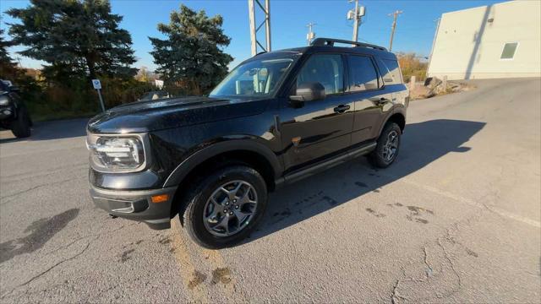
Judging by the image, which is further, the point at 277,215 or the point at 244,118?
the point at 277,215

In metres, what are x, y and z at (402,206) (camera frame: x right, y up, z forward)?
(1.70, -0.70, 2.95)

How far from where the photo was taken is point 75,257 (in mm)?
2199

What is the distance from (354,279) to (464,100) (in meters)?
15.6

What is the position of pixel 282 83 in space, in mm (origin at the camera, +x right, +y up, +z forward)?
(131, 734, 2443)

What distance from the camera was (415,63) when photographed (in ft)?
117

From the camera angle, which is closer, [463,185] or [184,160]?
[184,160]

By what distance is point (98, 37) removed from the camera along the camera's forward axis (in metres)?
13.3

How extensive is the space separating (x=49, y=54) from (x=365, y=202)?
667 inches

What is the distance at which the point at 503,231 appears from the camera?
2461 millimetres

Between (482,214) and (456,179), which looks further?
(456,179)

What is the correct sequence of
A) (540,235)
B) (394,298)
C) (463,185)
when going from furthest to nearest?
(463,185), (540,235), (394,298)

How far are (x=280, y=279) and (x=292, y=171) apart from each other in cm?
115

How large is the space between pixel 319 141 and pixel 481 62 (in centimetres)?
3267

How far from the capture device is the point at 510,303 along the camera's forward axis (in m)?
1.68

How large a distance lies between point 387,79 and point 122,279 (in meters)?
4.40

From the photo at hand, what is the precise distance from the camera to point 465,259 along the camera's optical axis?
6.83 ft

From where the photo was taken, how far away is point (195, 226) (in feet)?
6.81

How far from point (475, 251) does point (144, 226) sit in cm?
343

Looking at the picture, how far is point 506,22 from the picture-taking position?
2284 centimetres

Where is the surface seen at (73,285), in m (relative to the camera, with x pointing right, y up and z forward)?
(-1.63, -1.11, 1.90)

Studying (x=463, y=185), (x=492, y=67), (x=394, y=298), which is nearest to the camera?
(x=394, y=298)

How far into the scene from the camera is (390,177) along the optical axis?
3787 millimetres
